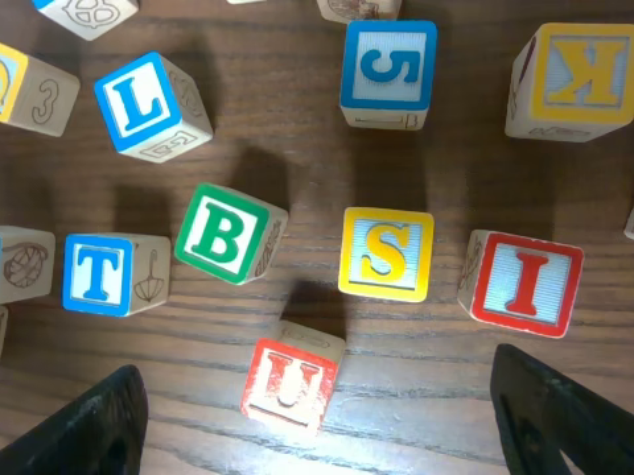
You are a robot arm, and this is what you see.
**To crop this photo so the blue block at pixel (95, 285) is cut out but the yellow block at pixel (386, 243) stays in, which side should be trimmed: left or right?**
left

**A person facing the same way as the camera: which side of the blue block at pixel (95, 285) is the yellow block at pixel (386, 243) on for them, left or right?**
right

